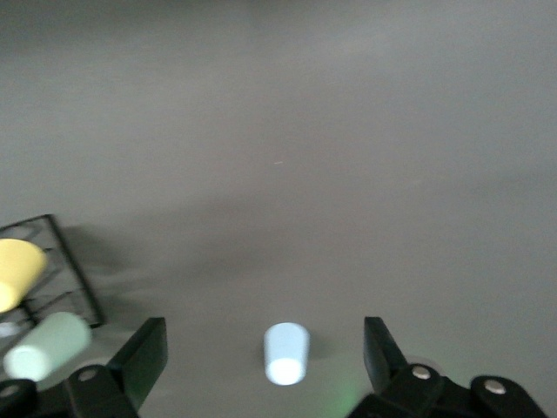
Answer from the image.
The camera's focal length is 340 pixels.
> Does point (117, 13) lie beyond 79 centimetres of the camera? Reply YES or NO.
NO
> Distance, point (205, 23) to point (117, 13)? Round it.
12 centimetres
> How far is point (238, 144) from point (18, 66)? Round it.
34 centimetres
